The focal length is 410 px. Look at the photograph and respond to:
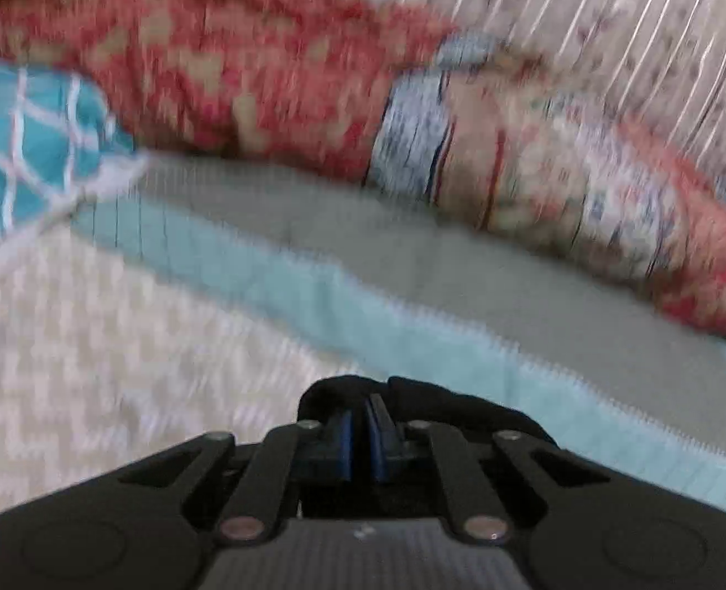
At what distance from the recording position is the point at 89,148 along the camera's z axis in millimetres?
378

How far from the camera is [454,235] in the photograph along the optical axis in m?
0.454

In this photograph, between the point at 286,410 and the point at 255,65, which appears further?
the point at 255,65

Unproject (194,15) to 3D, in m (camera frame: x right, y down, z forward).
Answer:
(-0.245, -0.412, 0.463)

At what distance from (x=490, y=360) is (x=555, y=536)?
0.933 feet

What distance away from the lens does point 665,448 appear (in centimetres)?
29.4

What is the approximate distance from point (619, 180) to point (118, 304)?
56.9cm

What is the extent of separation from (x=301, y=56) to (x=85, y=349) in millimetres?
472

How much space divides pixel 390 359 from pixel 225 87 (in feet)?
1.232

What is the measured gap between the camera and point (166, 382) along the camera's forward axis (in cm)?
23.1

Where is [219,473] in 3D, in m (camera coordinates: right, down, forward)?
(-0.031, 0.038, 0.078)

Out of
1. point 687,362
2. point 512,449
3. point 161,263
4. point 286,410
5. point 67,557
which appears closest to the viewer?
point 67,557

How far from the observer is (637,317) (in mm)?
441

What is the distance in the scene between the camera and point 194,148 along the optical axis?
1.445ft

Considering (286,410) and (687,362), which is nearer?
(286,410)

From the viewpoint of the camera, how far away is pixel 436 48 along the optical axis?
607 mm

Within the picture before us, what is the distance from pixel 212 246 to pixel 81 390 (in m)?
0.177

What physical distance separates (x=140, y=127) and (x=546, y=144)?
19.84 inches

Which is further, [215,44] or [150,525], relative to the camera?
[215,44]

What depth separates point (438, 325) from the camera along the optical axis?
343 mm

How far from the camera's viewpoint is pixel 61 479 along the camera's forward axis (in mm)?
164

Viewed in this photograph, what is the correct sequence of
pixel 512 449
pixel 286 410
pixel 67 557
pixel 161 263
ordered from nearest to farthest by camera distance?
1. pixel 67 557
2. pixel 512 449
3. pixel 286 410
4. pixel 161 263

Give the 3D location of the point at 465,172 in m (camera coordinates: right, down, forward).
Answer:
(0.116, -0.140, 0.443)
